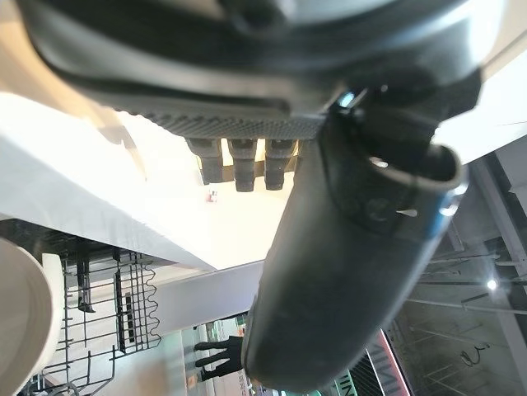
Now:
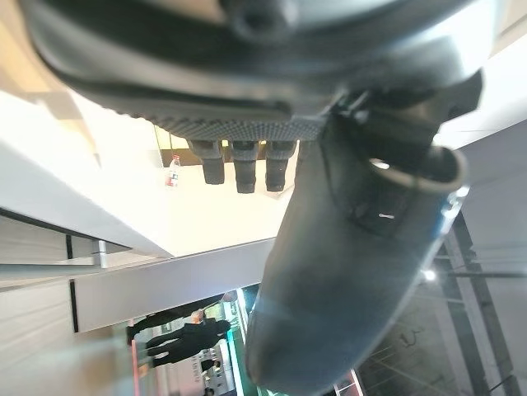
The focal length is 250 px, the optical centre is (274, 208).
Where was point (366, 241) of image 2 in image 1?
on the gripper
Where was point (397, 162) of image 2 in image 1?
on the gripper
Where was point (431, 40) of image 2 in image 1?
on the gripper
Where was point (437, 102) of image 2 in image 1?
on the gripper
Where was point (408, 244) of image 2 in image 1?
on the gripper
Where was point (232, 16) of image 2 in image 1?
on the gripper
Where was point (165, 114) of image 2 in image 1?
on the gripper
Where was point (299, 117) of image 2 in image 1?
on the gripper
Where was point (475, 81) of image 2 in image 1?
on the gripper
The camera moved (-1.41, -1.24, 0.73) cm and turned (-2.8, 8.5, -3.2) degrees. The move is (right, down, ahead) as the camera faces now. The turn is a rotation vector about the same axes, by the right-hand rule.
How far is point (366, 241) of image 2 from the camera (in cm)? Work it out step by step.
Same point in image 1: it moves with the camera, so can't triangulate
Estimated depth: about 6.6 cm
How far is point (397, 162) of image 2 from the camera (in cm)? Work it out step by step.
Same point in image 1: it moves with the camera, so can't triangulate
Estimated depth: about 6.0 cm
